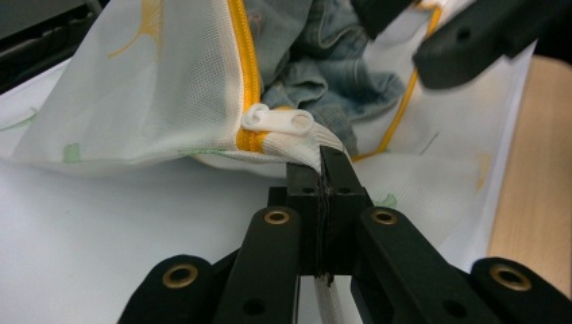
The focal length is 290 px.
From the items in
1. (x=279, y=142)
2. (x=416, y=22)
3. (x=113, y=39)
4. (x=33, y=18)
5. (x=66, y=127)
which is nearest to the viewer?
(x=279, y=142)

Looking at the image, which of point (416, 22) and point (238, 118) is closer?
point (238, 118)

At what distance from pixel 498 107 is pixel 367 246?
11.74 inches

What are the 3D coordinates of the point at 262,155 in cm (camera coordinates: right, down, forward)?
(-0.8, -0.2, 10.5)

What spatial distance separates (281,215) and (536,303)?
5.3 centimetres

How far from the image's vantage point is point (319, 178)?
0.304 ft

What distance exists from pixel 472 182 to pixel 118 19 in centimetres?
27.1

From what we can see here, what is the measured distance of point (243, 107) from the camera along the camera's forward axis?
0.344ft

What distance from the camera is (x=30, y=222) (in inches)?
8.90

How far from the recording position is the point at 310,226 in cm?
8.3

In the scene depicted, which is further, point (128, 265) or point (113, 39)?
point (128, 265)

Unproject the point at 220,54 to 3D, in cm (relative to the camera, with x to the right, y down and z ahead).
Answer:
(-2.4, -3.9, 10.6)

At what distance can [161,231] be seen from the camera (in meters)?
0.22

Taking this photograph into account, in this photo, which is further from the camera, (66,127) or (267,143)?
(66,127)

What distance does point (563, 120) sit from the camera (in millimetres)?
285

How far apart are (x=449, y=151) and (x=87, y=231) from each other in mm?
300

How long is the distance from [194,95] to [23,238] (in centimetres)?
20.6

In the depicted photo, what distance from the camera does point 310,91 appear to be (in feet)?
0.87

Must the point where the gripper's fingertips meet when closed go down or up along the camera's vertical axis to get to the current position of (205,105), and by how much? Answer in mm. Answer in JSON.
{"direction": "up", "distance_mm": 30}

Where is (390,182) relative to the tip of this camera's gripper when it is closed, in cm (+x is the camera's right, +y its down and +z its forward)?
(6.9, 0.8, 10.5)

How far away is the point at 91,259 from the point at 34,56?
2.05 metres

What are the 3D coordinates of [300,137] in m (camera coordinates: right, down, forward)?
(0.005, -0.009, 0.101)

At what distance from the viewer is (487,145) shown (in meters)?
0.26

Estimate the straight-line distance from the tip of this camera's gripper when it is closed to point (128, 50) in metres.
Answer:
0.13

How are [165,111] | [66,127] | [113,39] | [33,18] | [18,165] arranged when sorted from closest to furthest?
[165,111] < [113,39] < [66,127] < [18,165] < [33,18]

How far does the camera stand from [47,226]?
0.732ft

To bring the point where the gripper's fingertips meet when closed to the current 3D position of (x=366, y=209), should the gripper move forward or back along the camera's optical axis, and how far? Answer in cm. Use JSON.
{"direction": "back", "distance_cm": 3.7}
